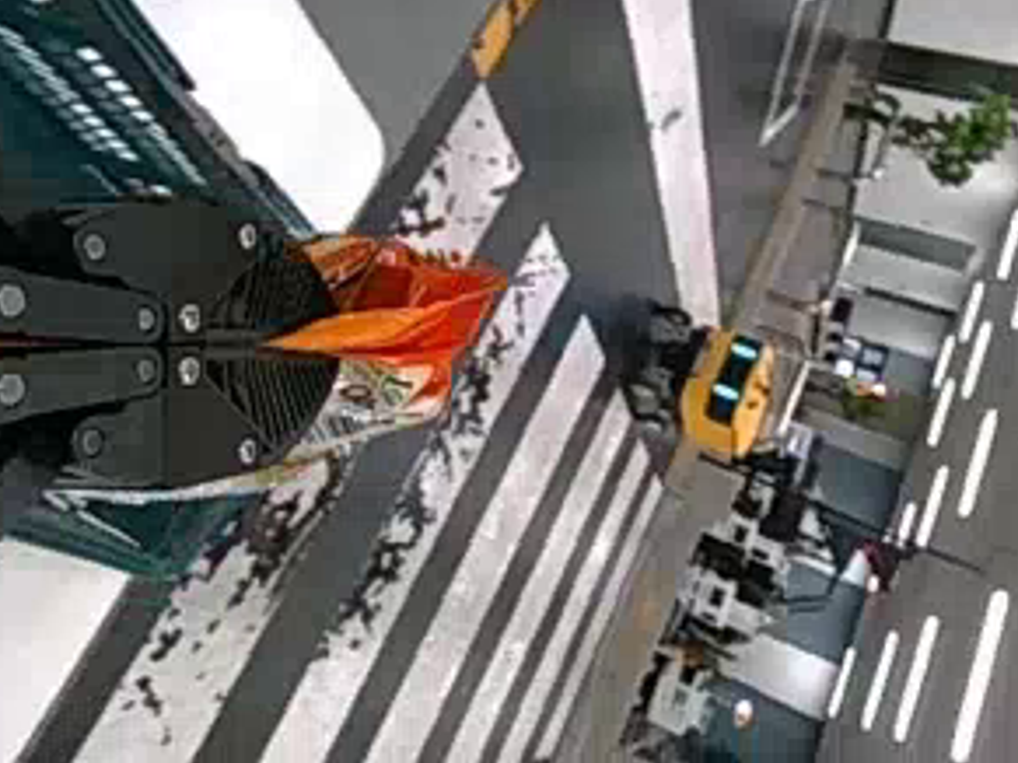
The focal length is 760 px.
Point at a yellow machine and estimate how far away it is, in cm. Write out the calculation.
Position in the image: (704, 379)
Opposite edges: (684, 432), (722, 330)
Size in pixels = √((722 - 684)² + (432 - 330)²) = 109 px
True size ≈ 64.5 cm
Depth = focal length × true size / size in pixels = 760 × 64.5 / 109 = 449.7 cm
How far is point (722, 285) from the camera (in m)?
6.036
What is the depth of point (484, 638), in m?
3.627
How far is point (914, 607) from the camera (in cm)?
904.0
